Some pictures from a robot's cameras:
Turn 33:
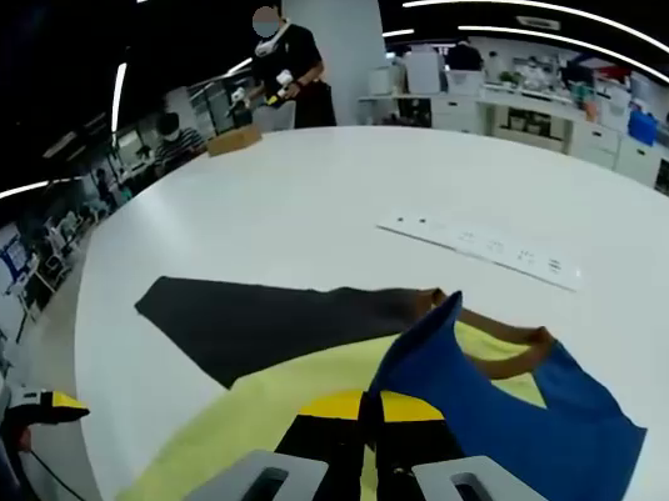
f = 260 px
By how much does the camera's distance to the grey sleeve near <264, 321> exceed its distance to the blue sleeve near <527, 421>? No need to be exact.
The grey sleeve near <264, 321> sits 7 in further back.
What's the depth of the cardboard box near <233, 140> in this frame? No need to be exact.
Looks like 46 in.
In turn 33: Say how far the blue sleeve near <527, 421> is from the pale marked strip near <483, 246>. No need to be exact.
They're about 9 in apart.
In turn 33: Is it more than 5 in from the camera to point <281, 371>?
Yes
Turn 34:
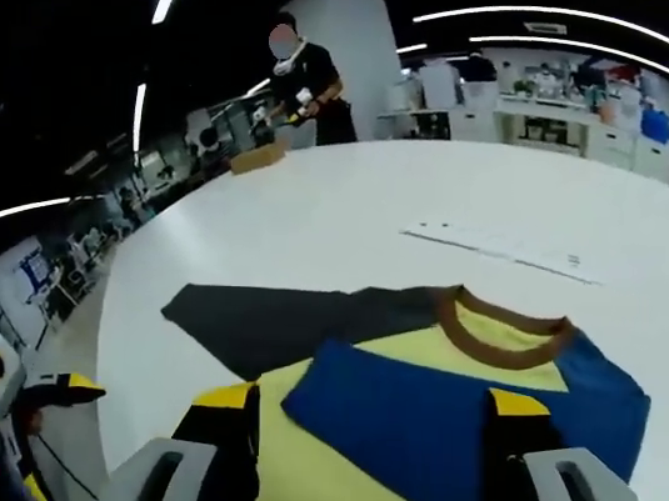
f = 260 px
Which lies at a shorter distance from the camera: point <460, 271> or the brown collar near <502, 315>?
Closer: the brown collar near <502, 315>
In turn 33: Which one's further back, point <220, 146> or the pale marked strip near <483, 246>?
Point <220, 146>, I'd say.
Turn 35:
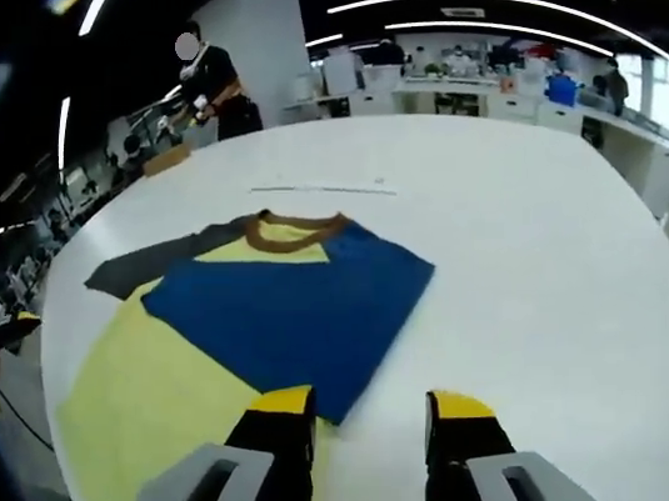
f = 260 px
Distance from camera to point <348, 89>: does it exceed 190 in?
No
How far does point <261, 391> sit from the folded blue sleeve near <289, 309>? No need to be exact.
Just about 3 in.
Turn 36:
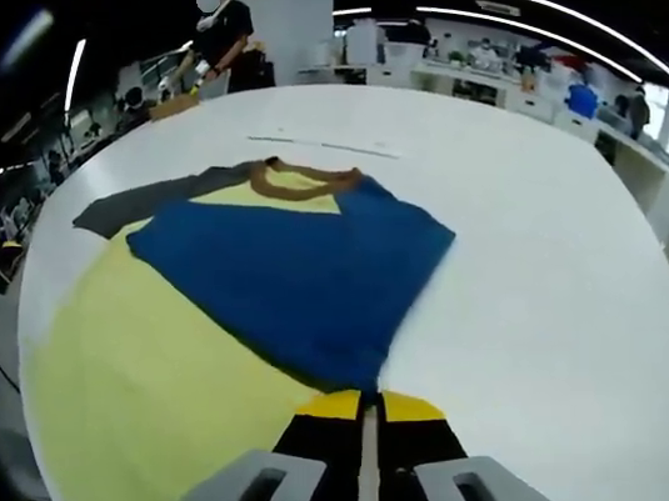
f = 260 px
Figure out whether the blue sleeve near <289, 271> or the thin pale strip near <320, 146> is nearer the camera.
The blue sleeve sits closer.
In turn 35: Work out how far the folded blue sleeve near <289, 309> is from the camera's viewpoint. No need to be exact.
Roughly 8 in.
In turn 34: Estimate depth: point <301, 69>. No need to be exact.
About 50 in.
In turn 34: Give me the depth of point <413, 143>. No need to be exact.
Estimated at 35 in.
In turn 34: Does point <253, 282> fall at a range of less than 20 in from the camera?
Yes
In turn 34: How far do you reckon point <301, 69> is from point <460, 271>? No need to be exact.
58 in
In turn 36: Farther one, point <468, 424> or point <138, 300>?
Point <138, 300> is farther.
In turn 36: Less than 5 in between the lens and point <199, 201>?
No
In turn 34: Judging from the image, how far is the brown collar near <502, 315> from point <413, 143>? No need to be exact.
Around 33 in.
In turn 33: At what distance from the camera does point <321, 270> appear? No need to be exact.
Around 13 in.
